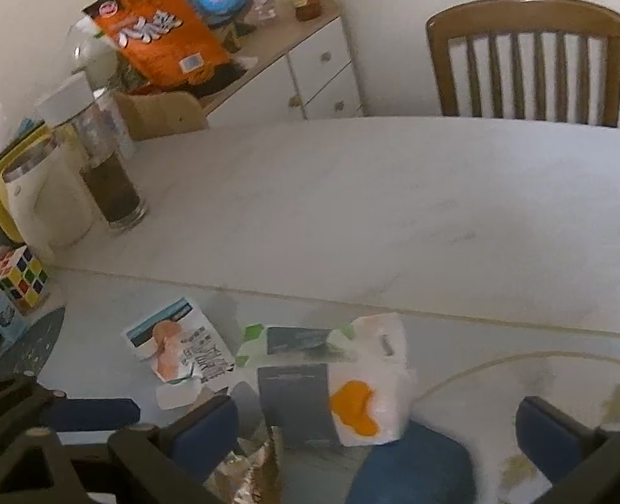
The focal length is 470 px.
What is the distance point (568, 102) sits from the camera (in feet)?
3.247

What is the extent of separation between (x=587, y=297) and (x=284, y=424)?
9.06 inches

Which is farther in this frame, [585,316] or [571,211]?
[571,211]

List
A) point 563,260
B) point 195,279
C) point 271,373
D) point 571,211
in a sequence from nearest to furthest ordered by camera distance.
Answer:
point 271,373
point 563,260
point 571,211
point 195,279

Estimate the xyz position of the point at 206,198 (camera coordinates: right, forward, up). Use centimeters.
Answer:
(-12.8, 56.9, 6.6)

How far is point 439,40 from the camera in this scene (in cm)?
94.8

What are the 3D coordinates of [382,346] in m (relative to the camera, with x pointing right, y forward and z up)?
(0.045, 0.291, -0.059)

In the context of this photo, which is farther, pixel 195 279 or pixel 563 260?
pixel 195 279

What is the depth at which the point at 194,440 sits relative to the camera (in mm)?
106

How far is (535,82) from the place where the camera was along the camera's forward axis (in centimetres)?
99.4

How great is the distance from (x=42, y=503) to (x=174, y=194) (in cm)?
57.8

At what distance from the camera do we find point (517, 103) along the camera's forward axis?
1.037 m

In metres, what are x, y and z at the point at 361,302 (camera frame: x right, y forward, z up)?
(0.040, 0.364, -0.039)

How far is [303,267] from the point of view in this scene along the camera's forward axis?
1.367 feet

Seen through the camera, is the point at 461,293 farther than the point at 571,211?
No

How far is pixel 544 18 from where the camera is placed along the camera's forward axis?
0.863 meters

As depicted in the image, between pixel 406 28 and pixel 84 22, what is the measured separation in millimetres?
765

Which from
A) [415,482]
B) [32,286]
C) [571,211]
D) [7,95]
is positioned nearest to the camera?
[415,482]

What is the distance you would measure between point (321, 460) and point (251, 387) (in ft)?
0.206

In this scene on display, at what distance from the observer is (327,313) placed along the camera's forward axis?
0.367 m

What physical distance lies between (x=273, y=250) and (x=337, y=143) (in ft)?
0.643

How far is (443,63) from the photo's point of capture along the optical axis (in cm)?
98.6

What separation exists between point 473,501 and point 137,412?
201mm
